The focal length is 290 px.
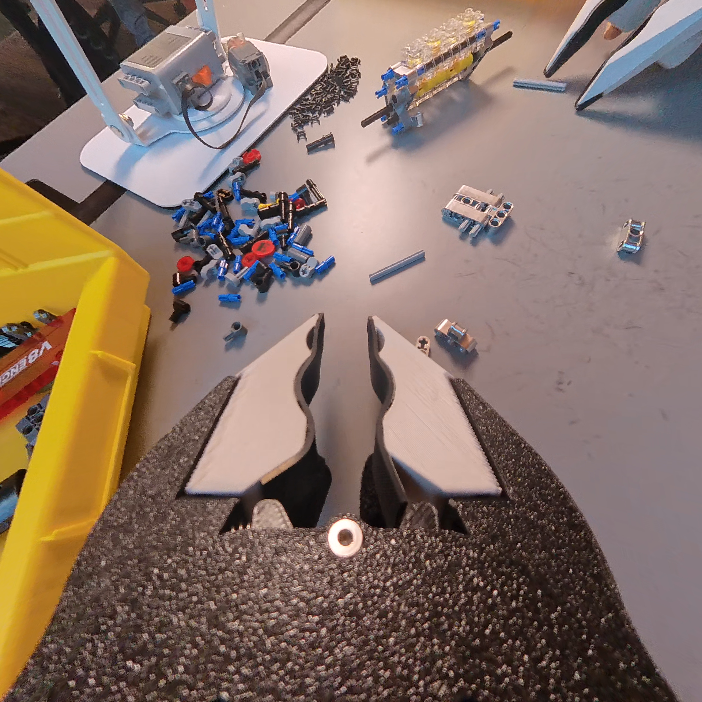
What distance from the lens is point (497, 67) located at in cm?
25.6

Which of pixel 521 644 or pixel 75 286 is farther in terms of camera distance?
pixel 75 286

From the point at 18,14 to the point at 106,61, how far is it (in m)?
0.331

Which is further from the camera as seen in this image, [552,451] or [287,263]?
[287,263]

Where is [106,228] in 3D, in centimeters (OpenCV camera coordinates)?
(-20.6, -10.3, 24.8)

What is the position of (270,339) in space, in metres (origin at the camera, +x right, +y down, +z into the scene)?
(-0.051, -0.008, 0.188)

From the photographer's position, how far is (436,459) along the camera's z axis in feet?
0.231

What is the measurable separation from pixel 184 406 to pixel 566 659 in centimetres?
19.0

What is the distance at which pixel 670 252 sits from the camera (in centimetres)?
17.1

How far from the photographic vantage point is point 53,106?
5.677 ft

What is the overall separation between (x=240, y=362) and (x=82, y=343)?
0.245 ft

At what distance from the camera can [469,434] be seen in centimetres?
7.7

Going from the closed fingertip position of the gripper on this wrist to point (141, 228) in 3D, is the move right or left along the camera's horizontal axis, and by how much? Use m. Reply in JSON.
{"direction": "left", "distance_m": 0.172}

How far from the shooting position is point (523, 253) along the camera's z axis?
18.5 cm

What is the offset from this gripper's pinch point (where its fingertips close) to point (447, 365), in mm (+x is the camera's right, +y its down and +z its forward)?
(54, 23, 13)

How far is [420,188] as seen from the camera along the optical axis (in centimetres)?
21.7

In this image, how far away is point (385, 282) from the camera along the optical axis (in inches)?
7.54

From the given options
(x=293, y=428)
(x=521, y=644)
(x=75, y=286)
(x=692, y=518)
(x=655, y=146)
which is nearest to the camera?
(x=521, y=644)

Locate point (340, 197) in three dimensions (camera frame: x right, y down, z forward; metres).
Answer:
(-0.008, -0.117, 0.225)

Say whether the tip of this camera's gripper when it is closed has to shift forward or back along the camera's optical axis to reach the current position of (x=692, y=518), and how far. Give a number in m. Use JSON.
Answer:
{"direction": "back", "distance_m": 0.027}

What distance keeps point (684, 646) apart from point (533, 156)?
10.75 inches

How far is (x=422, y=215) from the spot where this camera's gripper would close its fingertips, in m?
0.110

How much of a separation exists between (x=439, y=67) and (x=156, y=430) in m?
0.319

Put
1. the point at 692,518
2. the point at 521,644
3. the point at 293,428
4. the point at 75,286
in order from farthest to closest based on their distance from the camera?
the point at 75,286, the point at 692,518, the point at 293,428, the point at 521,644

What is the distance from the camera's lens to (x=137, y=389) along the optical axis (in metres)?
0.187

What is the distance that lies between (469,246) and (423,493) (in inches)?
6.82

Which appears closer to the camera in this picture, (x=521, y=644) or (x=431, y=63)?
(x=521, y=644)
